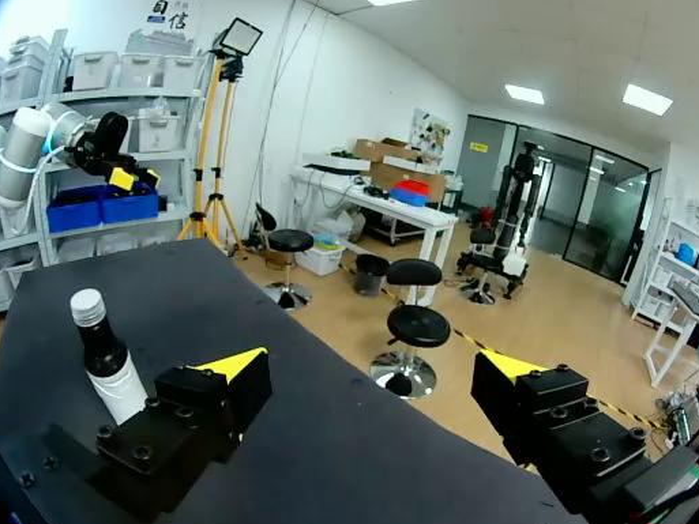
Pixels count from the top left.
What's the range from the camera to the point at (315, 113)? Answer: 258.9 cm.
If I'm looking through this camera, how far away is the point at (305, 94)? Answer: 241.2 cm.
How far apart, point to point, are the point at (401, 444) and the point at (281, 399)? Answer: 17.7 cm.
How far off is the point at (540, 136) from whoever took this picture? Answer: 372.9 cm.
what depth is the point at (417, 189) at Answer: 199.3 cm.
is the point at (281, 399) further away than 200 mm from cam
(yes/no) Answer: Yes.
